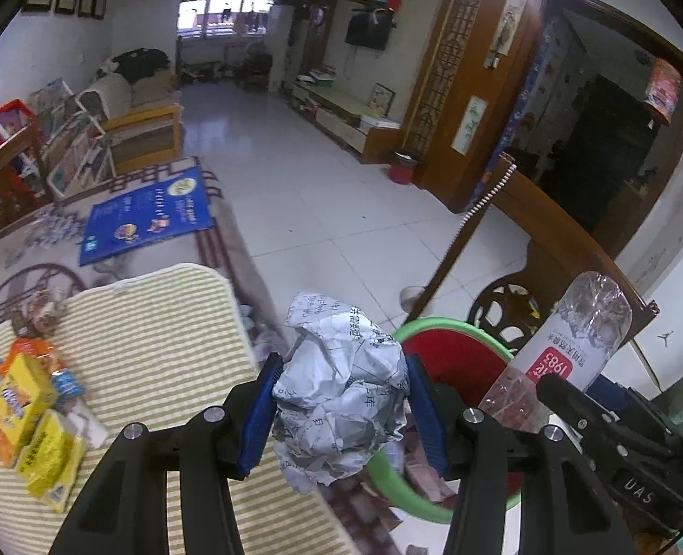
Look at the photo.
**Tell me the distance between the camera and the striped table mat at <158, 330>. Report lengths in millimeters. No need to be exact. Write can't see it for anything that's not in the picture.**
300 mm

